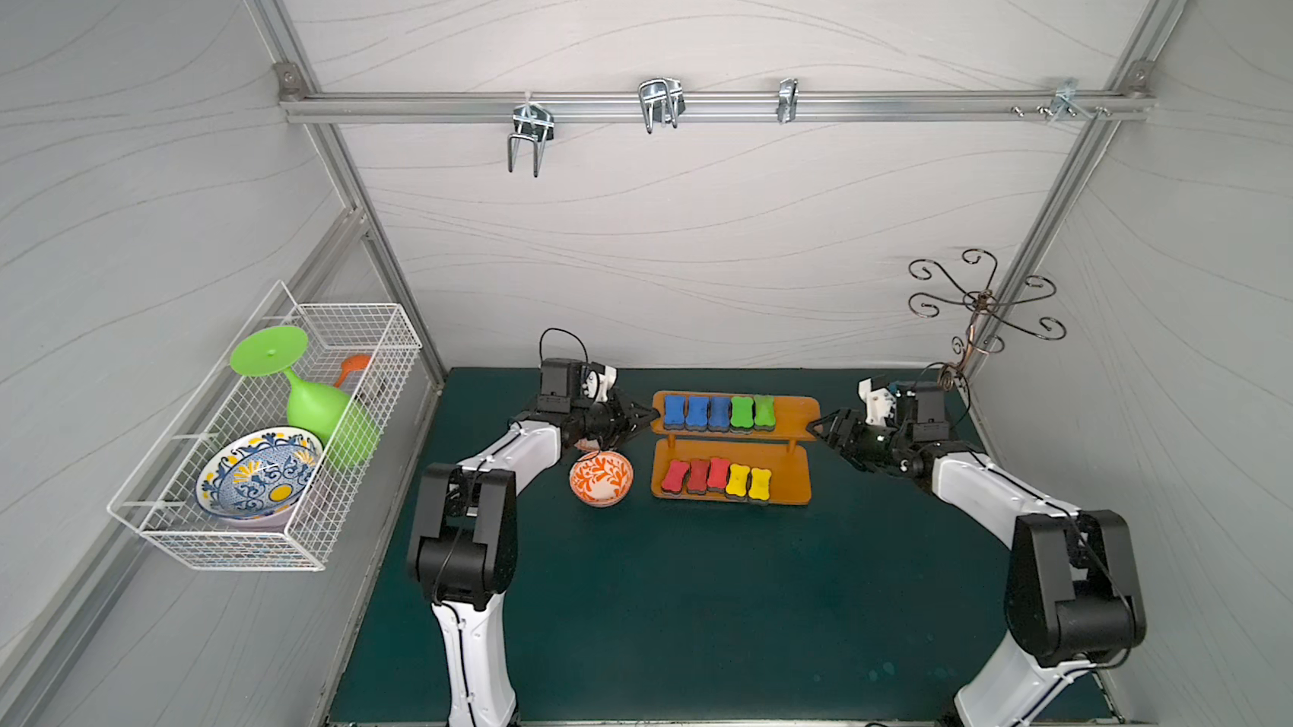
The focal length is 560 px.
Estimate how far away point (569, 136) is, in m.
0.88
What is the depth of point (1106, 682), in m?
0.88
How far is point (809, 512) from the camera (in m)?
1.02
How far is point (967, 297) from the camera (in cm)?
90.6
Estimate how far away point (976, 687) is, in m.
0.64
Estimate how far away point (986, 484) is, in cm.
60.8
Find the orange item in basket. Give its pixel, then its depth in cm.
(351, 363), 78.8 cm
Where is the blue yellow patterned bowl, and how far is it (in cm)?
(265, 473), 64.1 cm
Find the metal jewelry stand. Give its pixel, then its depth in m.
(984, 311), 0.894 m
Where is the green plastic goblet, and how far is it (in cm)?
(273, 350), 59.2 cm
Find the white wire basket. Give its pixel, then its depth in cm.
(286, 446), 64.0 cm
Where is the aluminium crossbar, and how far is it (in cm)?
(1051, 107), 79.3 cm
